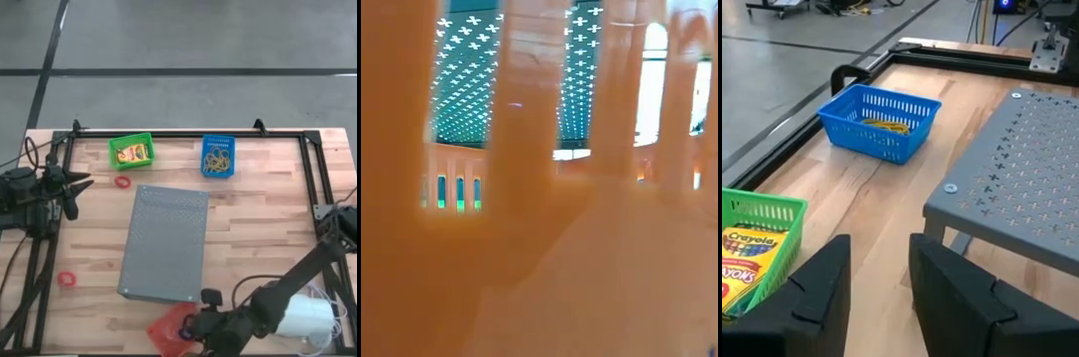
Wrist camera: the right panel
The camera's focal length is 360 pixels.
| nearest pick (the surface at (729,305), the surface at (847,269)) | surface at (847,269) |
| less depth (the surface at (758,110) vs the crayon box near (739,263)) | crayon box near (739,263) |
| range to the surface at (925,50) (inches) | 33 |
